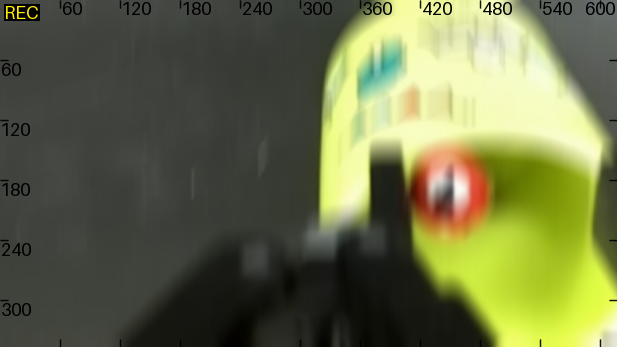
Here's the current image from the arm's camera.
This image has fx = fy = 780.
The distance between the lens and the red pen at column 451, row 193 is 6.9 inches.
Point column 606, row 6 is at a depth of 10.2 inches.
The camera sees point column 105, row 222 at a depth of 12.4 inches.
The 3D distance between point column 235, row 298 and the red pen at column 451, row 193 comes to 3.1 inches.
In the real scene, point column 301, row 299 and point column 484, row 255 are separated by 5.6 inches, point to point.
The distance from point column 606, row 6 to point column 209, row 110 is 5.7 inches.
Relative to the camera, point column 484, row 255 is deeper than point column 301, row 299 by 5.1 inches.
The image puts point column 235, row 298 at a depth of 4.4 inches.
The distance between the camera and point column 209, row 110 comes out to 11.2 inches.
